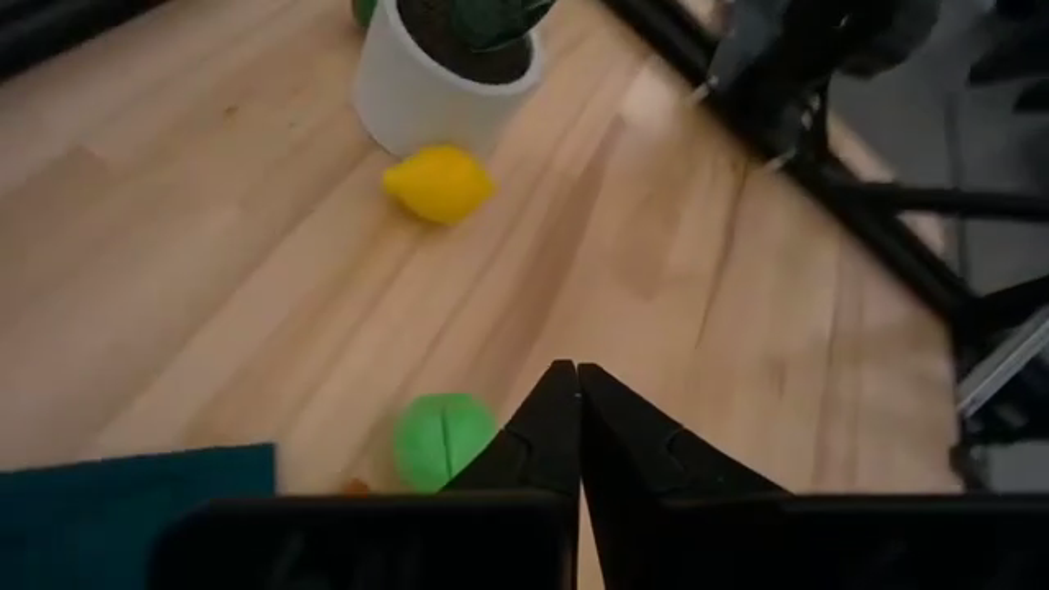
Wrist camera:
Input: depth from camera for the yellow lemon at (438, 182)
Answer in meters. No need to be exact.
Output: about 0.29 meters
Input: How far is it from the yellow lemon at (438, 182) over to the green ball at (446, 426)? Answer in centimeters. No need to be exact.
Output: about 13 centimeters
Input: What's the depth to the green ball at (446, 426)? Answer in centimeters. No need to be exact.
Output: about 23 centimeters
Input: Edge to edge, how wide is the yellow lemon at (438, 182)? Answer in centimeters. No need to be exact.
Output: about 4 centimeters
